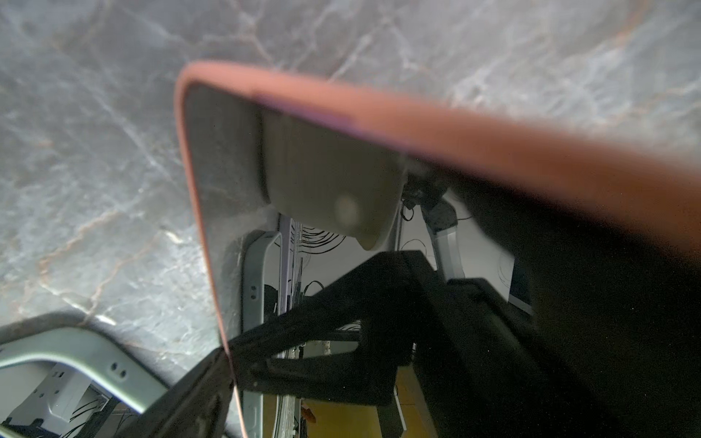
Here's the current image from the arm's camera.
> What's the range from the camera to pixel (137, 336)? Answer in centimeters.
Maybe 9.0 cm.
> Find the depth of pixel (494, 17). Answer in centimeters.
Looks like 4.5 cm.
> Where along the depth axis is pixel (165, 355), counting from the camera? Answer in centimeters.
That's 9.6 cm.
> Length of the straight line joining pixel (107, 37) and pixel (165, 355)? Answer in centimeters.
It's about 9.9 cm.
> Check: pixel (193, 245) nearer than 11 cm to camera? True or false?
true
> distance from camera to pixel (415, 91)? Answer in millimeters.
51 mm from the camera.
